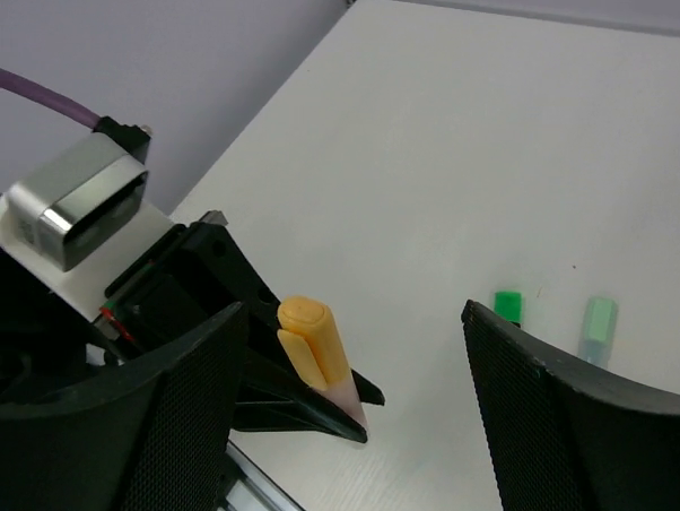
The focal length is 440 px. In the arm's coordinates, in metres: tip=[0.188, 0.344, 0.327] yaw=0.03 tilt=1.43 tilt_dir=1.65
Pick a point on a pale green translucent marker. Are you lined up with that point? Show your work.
Pale green translucent marker: at (601, 313)
Where the gripper would land if lowered vertically: (458, 446)
Gap right in the picture ≈ 0.147 m
Gap up in the picture ≈ 0.105 m
Picture right, in the arm's axes = (cos(yaw), sin(yaw)) = (cos(0.03), sin(0.03)) = (1.000, 0.030)
Picture up, in the arm's axes = (-sin(yaw), cos(yaw)) = (-0.030, 1.000)
Move = gap right · picture right + gap up · picture up = 0.147 · (1.000, 0.030) + 0.105 · (-0.030, 1.000) = (0.144, 0.109) m
Goal = tip + move = (0.188, 0.344) + (0.144, 0.109) = (0.332, 0.453) m
Length of the move = √(0.144² + 0.109²) = 0.181 m
Lined up (within 0.02 m)? 0.181 ≥ 0.02, so no
